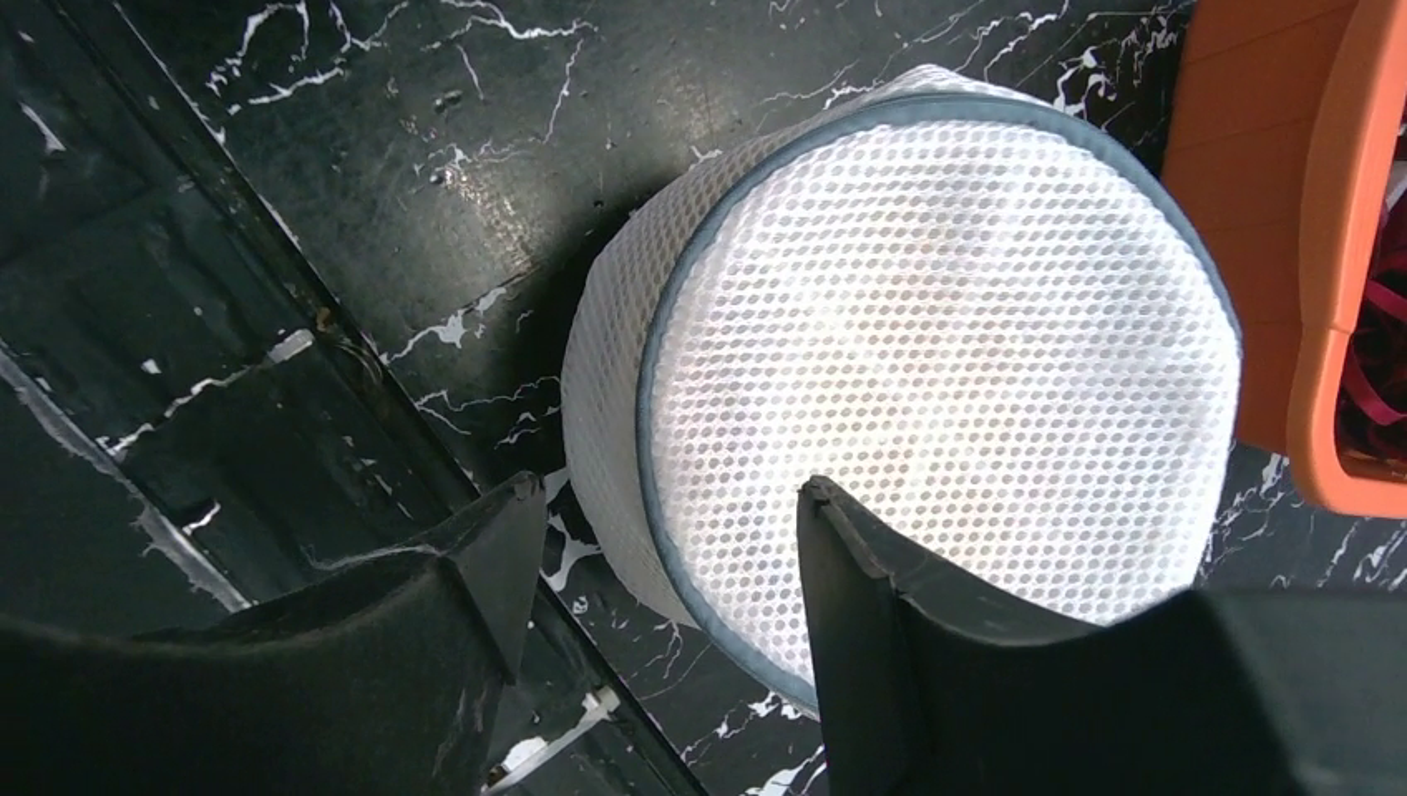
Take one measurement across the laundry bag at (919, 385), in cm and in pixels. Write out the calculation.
Actual size ≈ 17.9 cm
Opposite edges: (594, 527), (1209, 260)
Apparent size = √((1209 - 594)² + (527 - 260)²) = 670 px
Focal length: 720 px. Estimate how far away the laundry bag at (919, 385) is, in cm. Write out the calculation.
Depth = focal length × actual size / apparent size = 720 × 17.9 / 670 = 19.2 cm
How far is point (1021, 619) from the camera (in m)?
0.071
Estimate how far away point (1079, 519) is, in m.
0.193
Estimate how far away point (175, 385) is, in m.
0.202
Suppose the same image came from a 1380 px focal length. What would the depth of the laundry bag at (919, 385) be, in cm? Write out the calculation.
Depth = focal length × actual size / apparent size = 1380 × 17.9 / 670 = 36.9 cm
